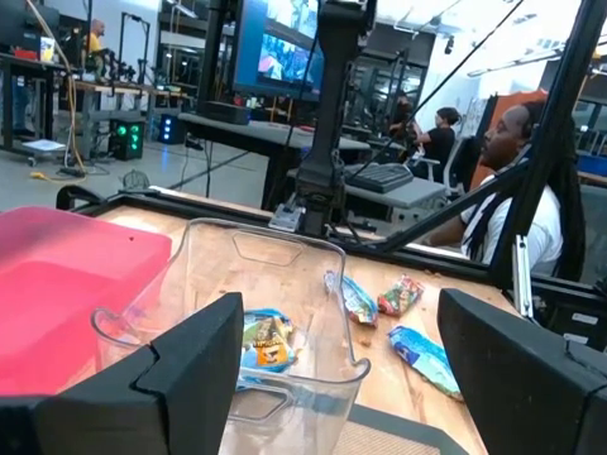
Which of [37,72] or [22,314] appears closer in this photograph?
[22,314]

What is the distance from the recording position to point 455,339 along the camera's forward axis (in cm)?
9.5

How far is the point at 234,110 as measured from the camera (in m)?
1.251

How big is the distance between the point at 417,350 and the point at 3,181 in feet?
11.938

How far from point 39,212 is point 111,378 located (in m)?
0.504

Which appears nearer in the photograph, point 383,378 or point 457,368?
point 457,368

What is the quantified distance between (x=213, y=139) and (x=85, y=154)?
3.445 meters

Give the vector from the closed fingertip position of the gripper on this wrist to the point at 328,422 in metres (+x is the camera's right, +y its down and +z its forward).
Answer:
(0.008, 0.117, 0.176)

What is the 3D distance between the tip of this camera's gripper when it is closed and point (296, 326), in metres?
0.373

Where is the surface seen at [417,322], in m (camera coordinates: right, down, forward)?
(0.155, 0.129, 0.551)

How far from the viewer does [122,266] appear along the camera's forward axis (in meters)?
0.488

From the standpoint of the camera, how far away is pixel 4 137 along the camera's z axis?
3479 mm

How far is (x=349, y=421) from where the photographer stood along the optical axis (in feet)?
1.126

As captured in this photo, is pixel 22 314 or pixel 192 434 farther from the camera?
pixel 22 314

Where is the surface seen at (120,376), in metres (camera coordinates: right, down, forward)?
(-0.028, 0.023, 0.062)

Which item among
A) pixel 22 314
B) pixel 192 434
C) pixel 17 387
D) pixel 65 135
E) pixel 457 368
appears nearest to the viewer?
pixel 192 434

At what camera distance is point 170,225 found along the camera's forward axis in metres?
0.716

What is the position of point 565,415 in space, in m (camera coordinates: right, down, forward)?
(0.040, 0.029, 0.062)

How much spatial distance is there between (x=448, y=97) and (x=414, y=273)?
4.672 meters

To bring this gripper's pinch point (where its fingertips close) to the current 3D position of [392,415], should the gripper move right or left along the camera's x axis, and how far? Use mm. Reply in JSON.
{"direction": "right", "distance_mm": 70}

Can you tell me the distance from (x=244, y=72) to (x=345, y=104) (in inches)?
23.10

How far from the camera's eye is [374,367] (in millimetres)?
429

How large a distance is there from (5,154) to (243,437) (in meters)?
4.552

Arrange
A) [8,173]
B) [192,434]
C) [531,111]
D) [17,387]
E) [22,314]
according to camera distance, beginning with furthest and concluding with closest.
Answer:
[8,173]
[531,111]
[22,314]
[17,387]
[192,434]

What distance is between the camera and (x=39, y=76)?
3.528 meters

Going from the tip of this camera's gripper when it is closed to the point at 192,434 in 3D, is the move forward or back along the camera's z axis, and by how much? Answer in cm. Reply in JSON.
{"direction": "back", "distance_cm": 4.0}

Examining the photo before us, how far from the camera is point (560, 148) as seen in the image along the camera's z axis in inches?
28.20
